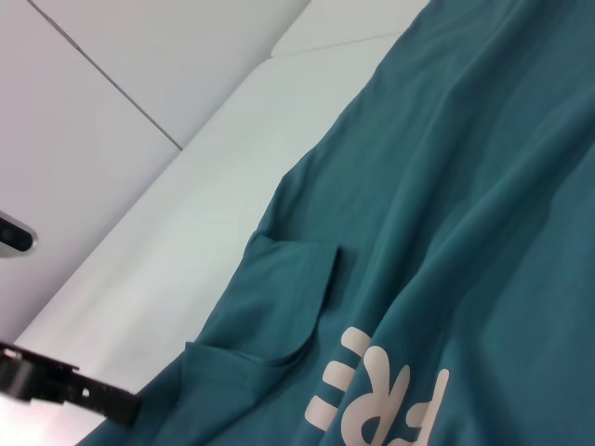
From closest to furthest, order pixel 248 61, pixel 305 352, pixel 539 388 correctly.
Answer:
pixel 539 388
pixel 305 352
pixel 248 61

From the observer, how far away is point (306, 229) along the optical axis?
43.4cm

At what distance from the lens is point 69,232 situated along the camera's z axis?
744 mm

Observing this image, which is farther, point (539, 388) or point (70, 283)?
point (70, 283)

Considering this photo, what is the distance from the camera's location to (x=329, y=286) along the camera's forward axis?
37.0 centimetres

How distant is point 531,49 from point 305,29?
45.0cm

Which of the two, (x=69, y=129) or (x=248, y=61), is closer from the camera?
(x=69, y=129)

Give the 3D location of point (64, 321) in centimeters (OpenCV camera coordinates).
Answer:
(-27.3, 11.1, 65.2)

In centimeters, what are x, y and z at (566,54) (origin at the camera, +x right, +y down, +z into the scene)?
(17.3, -11.3, 37.3)

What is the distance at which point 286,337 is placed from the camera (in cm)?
36.1

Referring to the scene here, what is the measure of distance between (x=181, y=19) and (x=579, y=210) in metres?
0.643

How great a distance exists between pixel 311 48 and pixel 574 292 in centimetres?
54.0

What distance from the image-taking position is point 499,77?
0.394 metres

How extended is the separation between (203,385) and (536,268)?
22.6cm

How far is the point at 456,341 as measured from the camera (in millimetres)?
278

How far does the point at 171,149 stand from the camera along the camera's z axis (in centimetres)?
79.7

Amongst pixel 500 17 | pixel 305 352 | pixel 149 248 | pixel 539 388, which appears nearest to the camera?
pixel 539 388

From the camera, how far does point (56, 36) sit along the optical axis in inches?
27.62

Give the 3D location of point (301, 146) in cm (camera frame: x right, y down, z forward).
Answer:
(-0.1, -7.8, 55.3)

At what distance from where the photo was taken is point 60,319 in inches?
26.30

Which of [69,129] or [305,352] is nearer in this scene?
[305,352]

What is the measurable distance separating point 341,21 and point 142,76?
0.899 ft

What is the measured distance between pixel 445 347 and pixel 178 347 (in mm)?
251
